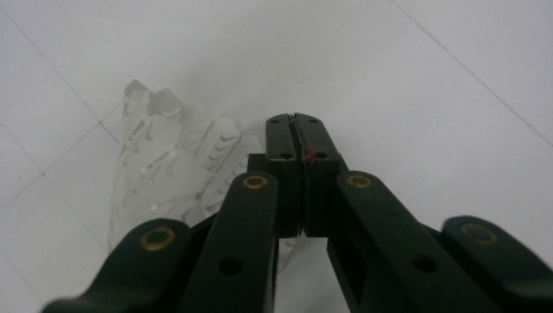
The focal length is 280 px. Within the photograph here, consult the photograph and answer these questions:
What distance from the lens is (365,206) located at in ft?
0.22

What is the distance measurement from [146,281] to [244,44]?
0.311 feet

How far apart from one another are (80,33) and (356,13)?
0.384ft

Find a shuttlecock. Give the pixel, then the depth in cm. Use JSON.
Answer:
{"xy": [174, 162], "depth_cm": 9.9}

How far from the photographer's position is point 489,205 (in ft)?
0.34

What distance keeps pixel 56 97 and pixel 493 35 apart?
7.07 inches

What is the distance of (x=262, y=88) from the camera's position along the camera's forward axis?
113 mm

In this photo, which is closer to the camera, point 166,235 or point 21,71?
point 166,235

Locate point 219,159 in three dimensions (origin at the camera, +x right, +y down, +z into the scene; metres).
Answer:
(-0.020, 0.001, 0.101)

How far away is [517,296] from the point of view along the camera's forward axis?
0.158 ft

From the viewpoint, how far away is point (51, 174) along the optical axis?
113 mm

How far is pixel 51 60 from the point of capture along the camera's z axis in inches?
4.69

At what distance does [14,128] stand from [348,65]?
0.14 metres

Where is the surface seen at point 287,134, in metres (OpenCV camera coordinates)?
(0.003, -0.007, 0.091)

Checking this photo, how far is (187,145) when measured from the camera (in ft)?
0.33

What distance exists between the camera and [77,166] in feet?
0.37

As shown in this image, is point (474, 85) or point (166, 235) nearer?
point (166, 235)
